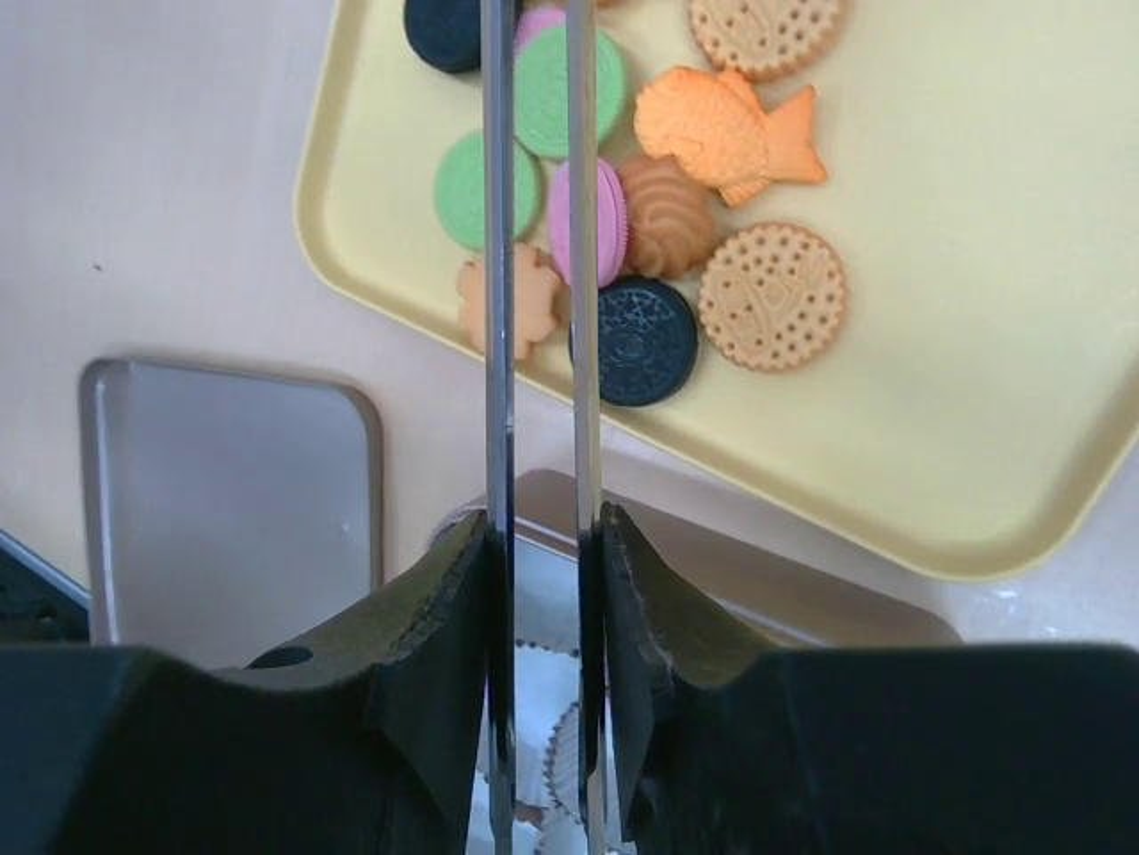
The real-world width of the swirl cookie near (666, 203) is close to 26 mm.
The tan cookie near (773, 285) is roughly 47 mm across.
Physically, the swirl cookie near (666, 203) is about 39 mm in length.
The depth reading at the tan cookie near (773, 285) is 230 mm.
